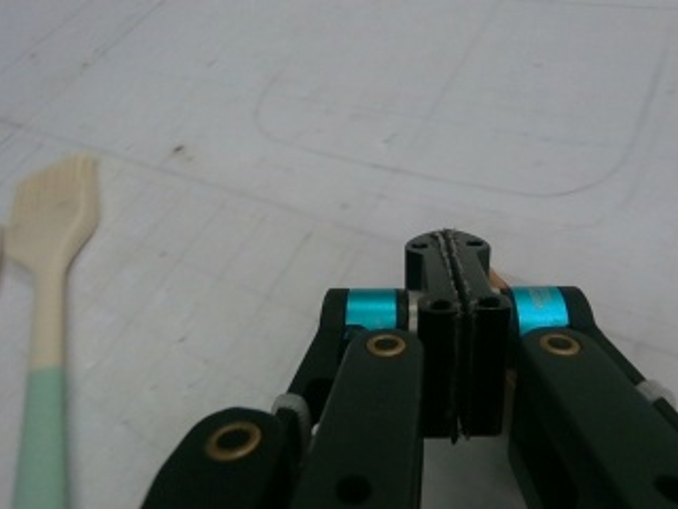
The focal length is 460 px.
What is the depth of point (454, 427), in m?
0.079
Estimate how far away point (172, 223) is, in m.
0.162
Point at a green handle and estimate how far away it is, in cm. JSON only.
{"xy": [41, 418], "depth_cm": 12.4}
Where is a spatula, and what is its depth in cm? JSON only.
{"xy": [51, 227], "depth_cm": 16.3}
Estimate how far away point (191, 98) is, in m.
0.203
